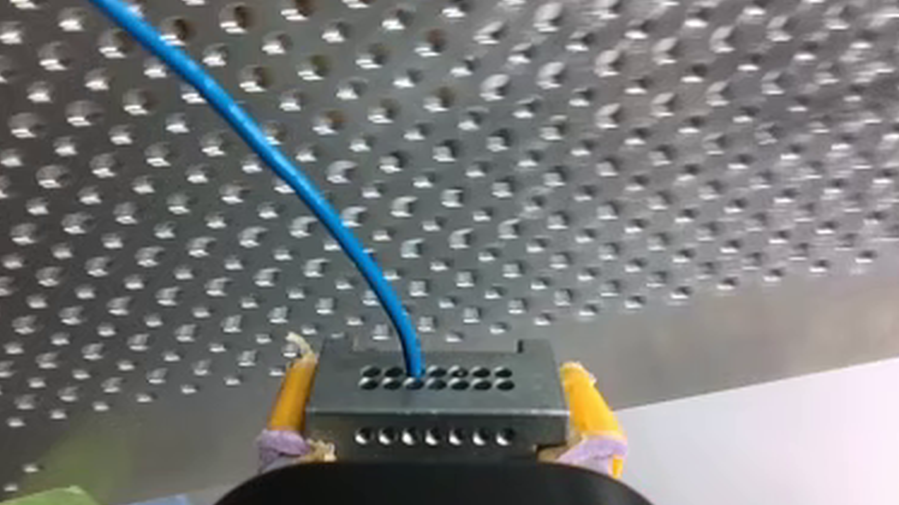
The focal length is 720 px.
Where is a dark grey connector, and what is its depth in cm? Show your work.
Pixel: (433, 393)
Edges: (308, 399), (563, 399)
Span in the image = 563 - 308 = 255 px
Real span ≈ 4.0 cm
Distance from the camera = focal length × real span / span in the image = 720 × 4.0 / 255 = 11.3 cm
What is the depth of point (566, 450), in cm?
11.5
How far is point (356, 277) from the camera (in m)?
0.298
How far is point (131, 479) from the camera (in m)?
0.357
